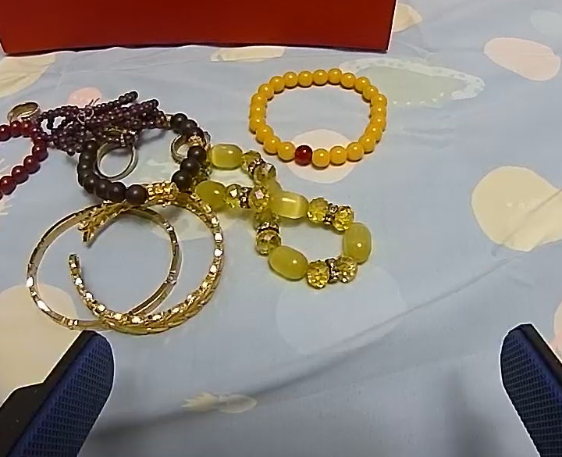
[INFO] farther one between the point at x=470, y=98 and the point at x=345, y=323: The point at x=470, y=98
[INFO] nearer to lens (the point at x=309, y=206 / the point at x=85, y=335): The point at x=85, y=335
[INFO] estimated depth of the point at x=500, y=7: 11 inches
